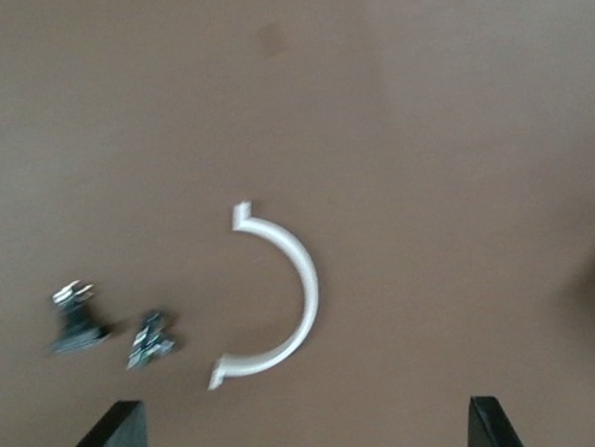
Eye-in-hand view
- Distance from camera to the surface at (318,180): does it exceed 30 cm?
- Yes
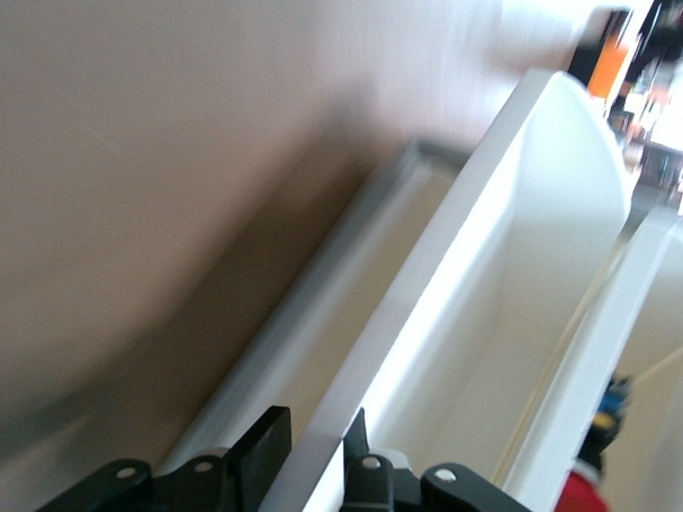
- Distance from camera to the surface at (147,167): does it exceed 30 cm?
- No
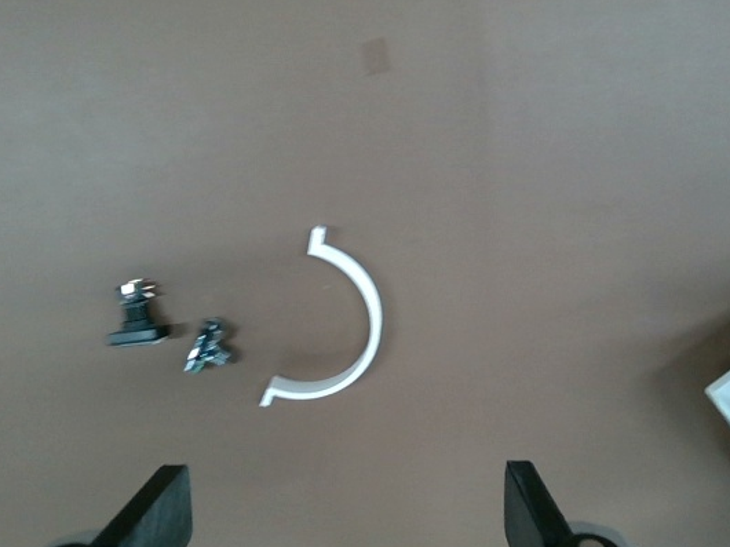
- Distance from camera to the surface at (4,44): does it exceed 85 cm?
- No
